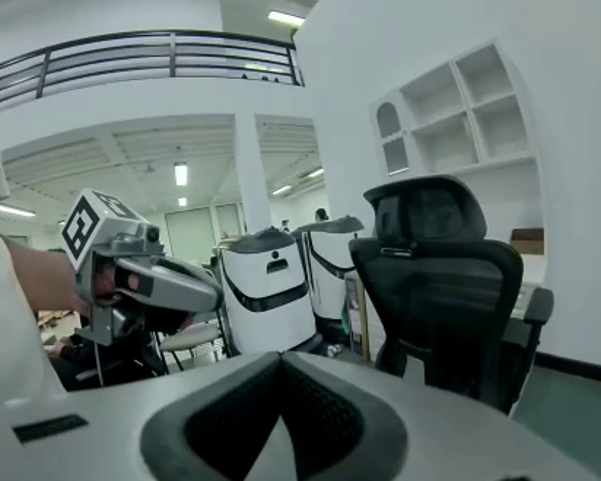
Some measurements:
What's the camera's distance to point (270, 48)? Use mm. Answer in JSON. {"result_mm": 2490}
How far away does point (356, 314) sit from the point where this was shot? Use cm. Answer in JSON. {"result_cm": 159.0}
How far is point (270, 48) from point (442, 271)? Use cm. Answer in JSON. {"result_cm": 348.7}
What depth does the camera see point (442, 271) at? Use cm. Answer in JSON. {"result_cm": 46.9}
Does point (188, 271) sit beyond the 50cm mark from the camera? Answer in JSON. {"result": false}
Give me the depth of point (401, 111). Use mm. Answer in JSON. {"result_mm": 1337}
